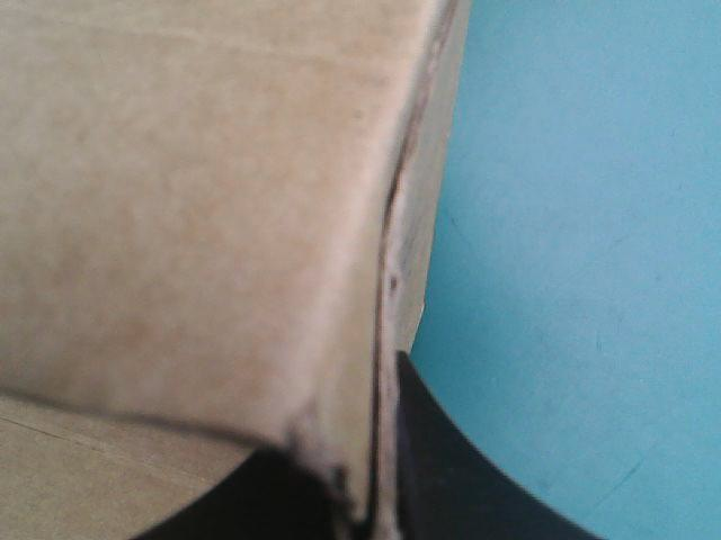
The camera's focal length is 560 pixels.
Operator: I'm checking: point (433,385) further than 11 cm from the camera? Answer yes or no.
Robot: Yes
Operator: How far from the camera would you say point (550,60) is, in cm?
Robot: 25.3 cm
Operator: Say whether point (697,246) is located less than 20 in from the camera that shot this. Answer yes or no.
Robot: Yes
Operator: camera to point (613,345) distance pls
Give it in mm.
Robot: 245 mm
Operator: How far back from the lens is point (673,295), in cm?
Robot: 24.2 cm
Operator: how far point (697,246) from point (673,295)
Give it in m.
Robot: 0.023 m
